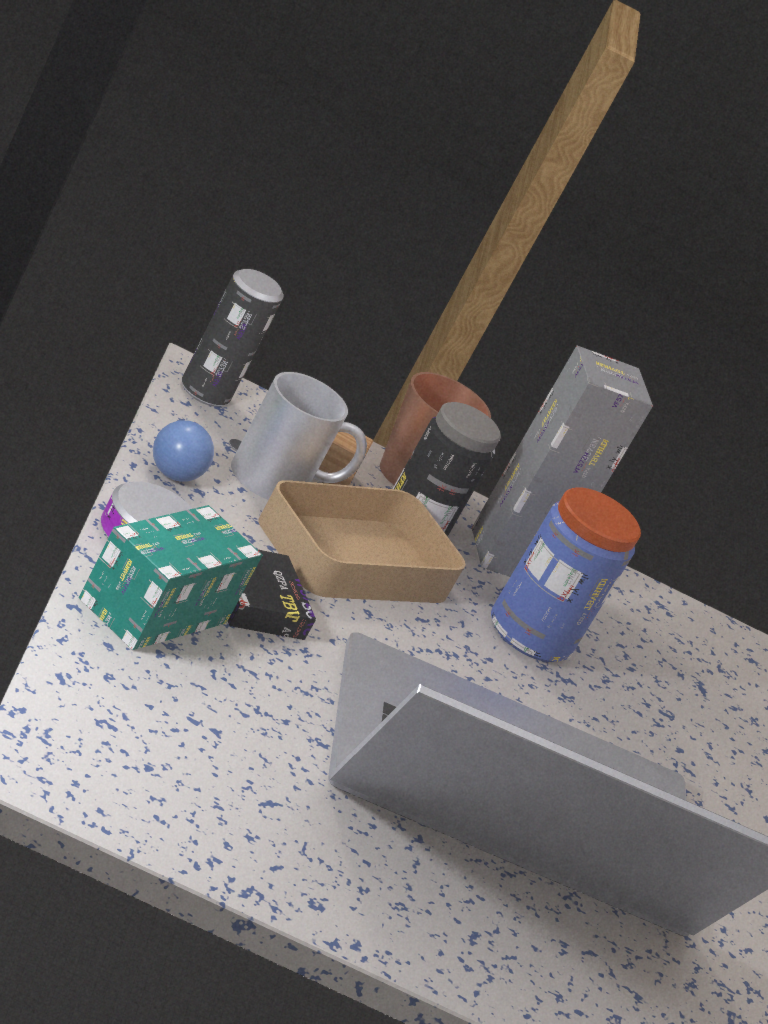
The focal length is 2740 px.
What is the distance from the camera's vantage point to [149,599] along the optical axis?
2.267 m

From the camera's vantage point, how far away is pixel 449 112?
5793mm

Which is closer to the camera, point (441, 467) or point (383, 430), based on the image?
point (441, 467)

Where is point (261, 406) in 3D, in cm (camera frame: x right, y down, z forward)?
(-11.5, -9.9, 258.5)

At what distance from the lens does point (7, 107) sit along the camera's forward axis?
16.856ft

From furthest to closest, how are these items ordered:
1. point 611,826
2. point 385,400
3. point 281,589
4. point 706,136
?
point 706,136, point 385,400, point 281,589, point 611,826

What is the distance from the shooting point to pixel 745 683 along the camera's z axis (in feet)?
8.955

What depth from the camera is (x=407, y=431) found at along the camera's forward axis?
2.704 meters

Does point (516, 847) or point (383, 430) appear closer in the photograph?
point (516, 847)

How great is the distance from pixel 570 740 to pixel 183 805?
0.456m

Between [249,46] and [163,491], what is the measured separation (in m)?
3.523

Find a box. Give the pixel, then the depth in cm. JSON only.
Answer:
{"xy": [169, 576], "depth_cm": 225.4}

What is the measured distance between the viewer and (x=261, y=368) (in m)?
4.741

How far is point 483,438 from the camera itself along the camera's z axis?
2617 mm

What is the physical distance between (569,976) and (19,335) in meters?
2.465

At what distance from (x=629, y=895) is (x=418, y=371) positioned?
225.1 centimetres

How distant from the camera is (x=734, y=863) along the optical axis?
2.167 m

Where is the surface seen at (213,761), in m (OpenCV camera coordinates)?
(-0.137, 0.201, 2.211)
